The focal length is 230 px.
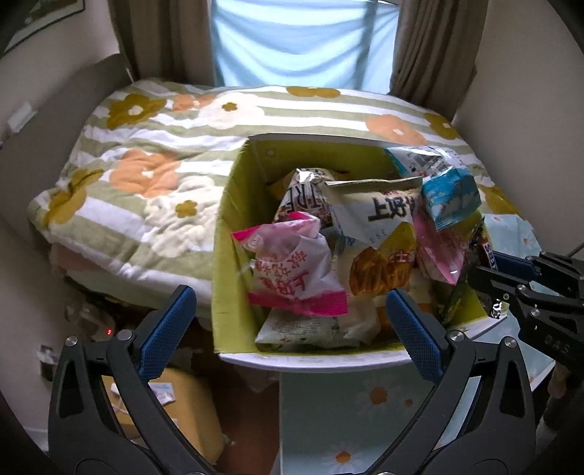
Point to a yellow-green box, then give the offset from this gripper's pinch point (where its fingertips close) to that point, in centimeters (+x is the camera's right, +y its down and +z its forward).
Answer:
[226,227], offset (-6.2, -3.2, 8.1)

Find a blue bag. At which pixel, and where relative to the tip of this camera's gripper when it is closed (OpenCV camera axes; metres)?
(450, 197), offset (0.169, -0.063, 0.064)

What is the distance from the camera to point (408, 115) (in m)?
0.95

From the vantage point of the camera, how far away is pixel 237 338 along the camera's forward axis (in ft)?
0.53

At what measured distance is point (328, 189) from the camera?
18.8 cm

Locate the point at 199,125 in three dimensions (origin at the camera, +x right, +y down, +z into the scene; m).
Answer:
(-0.376, -0.400, 0.801)

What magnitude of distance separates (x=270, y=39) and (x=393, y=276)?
142.0cm

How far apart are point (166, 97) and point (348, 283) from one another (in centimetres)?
118.6

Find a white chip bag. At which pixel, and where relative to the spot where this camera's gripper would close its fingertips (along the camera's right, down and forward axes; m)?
(379, 223), offset (0.076, -0.036, 0.052)

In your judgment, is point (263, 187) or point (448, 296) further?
point (263, 187)

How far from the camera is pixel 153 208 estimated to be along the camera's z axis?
0.55 metres

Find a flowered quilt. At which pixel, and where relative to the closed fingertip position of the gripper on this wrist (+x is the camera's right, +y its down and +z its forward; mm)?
(145,164), offset (-494, -236, 496)

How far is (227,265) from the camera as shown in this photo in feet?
0.63

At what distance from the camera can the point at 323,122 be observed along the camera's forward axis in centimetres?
84.8

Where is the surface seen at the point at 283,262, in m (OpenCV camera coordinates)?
(-0.007, 0.032, 0.188)

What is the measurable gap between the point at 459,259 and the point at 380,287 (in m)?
0.11

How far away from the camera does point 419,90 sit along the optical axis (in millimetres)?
1073

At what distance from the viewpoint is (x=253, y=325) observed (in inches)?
7.96

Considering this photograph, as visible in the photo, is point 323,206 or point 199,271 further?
point 199,271

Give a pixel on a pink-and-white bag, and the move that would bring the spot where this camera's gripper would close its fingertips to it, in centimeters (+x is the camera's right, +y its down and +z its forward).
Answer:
[292,270], offset (0.1, 0.5, 5.8)

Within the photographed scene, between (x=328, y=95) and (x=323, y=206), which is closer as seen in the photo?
(x=323, y=206)

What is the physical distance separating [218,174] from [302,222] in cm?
55.9
